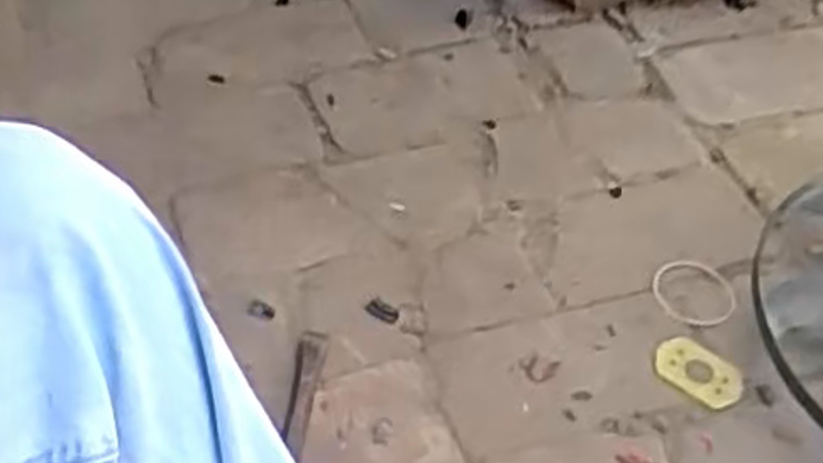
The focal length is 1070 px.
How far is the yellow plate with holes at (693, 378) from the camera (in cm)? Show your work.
Endpoints: (658, 346), (740, 401)
Real size ≈ 8.2 cm
Size in pixels = sqrt((740 - 658)^2 + (401 - 346)^2) = 99 px
Distance = focal length * real size / size in pixels = 1070 * 8.2 / 99 = 88.6 cm
